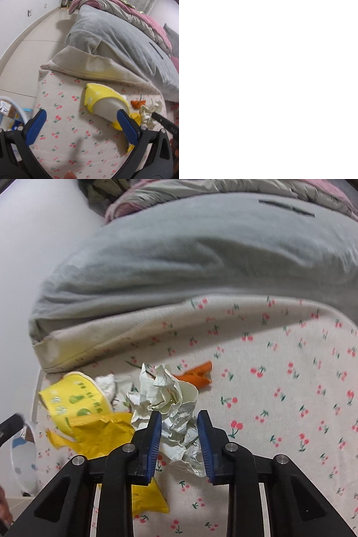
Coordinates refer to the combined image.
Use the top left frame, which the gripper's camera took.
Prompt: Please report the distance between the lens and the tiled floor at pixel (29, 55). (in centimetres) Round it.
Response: 54cm

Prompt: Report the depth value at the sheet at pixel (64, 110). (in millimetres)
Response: 177mm

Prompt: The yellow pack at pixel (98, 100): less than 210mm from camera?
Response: yep

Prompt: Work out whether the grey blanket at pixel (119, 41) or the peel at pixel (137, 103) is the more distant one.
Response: the peel

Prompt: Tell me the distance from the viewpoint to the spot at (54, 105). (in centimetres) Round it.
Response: 17cm

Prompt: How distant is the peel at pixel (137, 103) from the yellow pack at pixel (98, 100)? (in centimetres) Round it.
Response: 17cm

